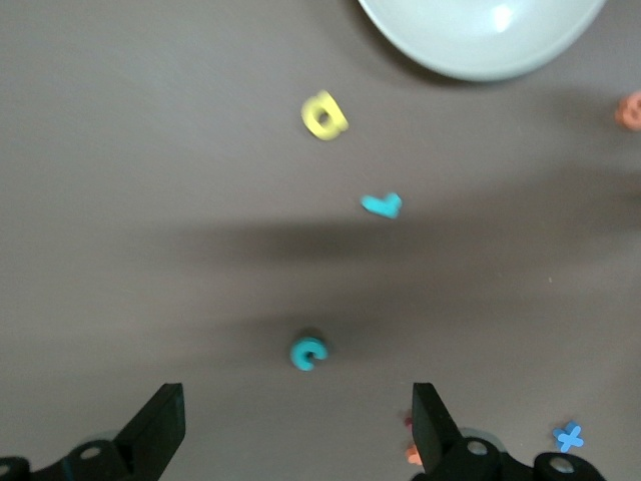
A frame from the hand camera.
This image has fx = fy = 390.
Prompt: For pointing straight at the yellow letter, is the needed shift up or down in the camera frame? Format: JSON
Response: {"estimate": "up"}

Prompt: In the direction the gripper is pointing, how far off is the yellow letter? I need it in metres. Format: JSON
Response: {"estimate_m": 0.116}

